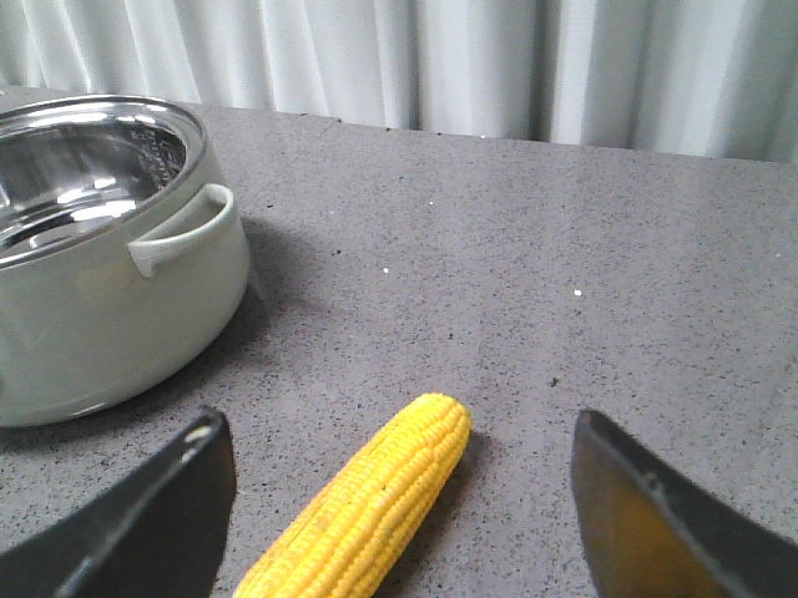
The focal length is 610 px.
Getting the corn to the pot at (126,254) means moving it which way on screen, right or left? left
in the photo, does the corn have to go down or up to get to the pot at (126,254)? up
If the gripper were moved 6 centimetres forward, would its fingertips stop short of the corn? yes
